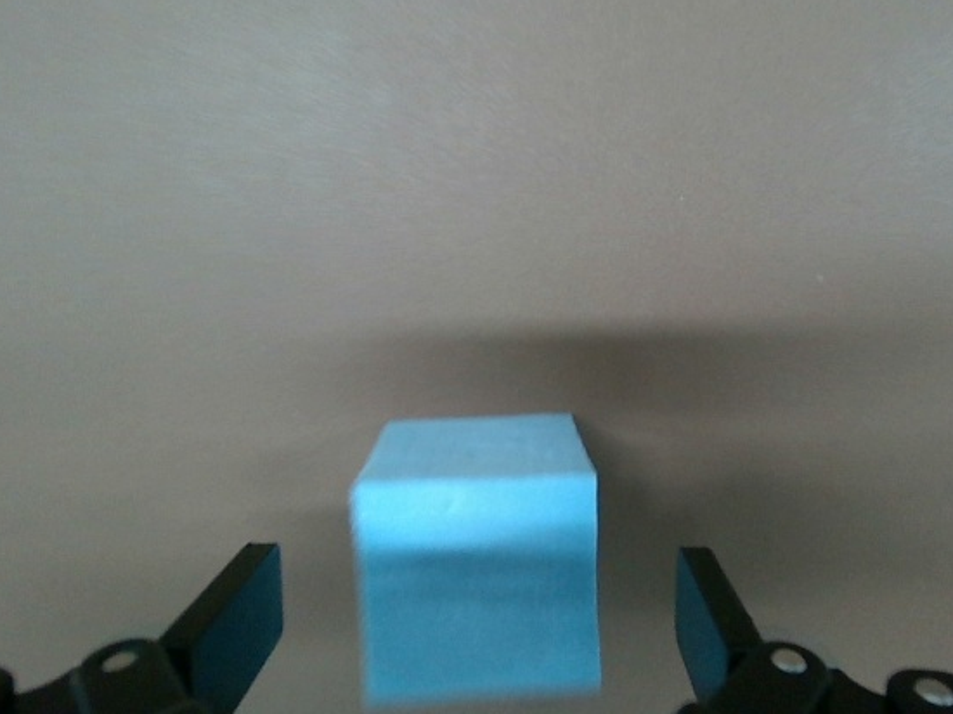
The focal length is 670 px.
(1) Where in the image can you see the blue block?
Solution: (x=477, y=565)
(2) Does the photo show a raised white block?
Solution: no
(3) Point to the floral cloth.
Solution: not in the image
